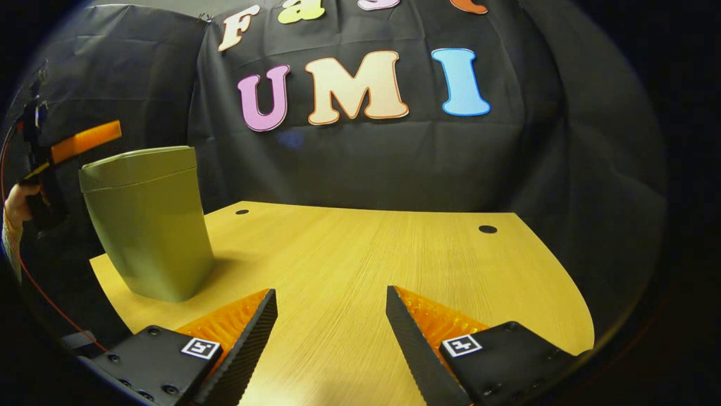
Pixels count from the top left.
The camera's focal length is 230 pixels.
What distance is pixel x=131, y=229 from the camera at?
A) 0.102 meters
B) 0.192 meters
B)
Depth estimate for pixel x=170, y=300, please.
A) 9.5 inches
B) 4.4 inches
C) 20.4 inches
A)
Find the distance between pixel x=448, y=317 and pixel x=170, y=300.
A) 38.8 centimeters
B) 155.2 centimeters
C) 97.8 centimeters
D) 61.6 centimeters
A)
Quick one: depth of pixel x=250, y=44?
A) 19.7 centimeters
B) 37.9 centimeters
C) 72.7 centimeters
C)
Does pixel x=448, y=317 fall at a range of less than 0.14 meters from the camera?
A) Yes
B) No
A)
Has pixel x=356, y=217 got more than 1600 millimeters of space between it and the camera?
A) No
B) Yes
A)
